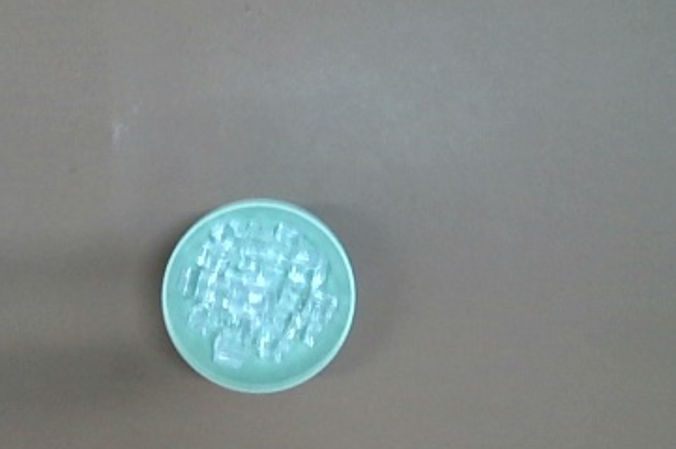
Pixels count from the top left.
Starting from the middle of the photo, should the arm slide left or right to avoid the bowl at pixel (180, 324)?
Right

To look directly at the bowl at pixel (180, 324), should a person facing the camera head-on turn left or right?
Right

